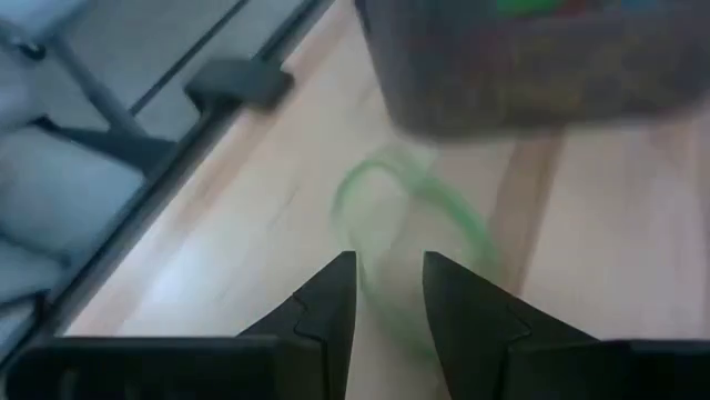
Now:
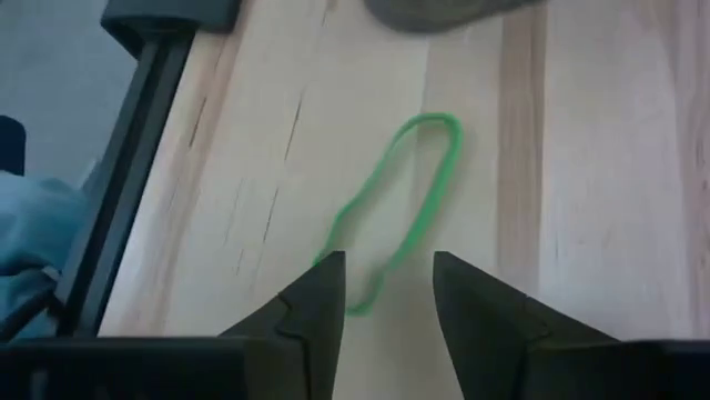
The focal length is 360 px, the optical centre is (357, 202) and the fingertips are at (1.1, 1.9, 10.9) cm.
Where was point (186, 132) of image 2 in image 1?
[202, 185]
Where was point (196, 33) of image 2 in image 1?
[243, 110]
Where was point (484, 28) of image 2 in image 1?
[494, 146]
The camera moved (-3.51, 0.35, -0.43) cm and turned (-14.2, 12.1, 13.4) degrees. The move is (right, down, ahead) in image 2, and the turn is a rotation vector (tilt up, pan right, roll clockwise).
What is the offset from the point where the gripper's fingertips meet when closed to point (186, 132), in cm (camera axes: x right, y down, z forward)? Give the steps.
Match in image 1: (202, 185)
Lens distortion: small
Without the rotation = (202, 185) rotated by (14.2, -12.1, -13.4) degrees = (83, 138)
Shift in x = 83 - 186 = -103 px
Pixels from centre = 83 - 357 = -274 px
Depth = (focal length × move right - pixels from centre × move ahead) / shift = (360 × (-3.51) - (-274) × (-0.43)) / (-103) = (-1263.6 - 117.82) / (-103) = -1381.42 / (-103) = 13.4 cm
Right of the camera = (x - centre x) × depth / focal length = (186 - 357) × 13.4 / 360 = -6.4 cm
Down from the camera = (y - centre y) × depth / focal length = (132 - 202) × 13.4 / 360 = -2.6 cm
From the fingertips = (right, down, depth) - fingertips = (-6.4, -2.6, 13.4) - (1.1, 1.9, 10.9) = (-7.5, -4.5, 2.5) cm
Would closing now pinch that exact spot? no
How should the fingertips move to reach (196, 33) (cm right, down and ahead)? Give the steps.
Match in image 1: (243, 110)
Lens distortion: small
Without the rotation = (243, 110) rotated by (14.2, -12.1, -13.4) degrees = (101, 37)
Shift in x = 101 - 196 = -95 px
Pixels from centre = 101 - 357 = -256 px
Depth = (focal length × move right - pixels from centre × move ahead) / shift = (360 × (-3.51) - (-256) × (-0.43)) / (-95) = (-1263.6 - 110.08) / (-95) = -1373.68 / (-95) = 14.5 cm
Right of the camera = (x - centre x) × depth / focal length = (196 - 357) × 14.5 / 360 = -6.5 cm
Down from the camera = (y - centre y) × depth / focal length = (33 - 202) × 14.5 / 360 = -6.8 cm
From the fingertips = (right, down, depth) - fingertips = (-6.5, -6.8, 14.5) - (1.1, 1.9, 10.9) = (-7.6, -8.7, 3.6) cm
Would closing now pinch that exact spot? no
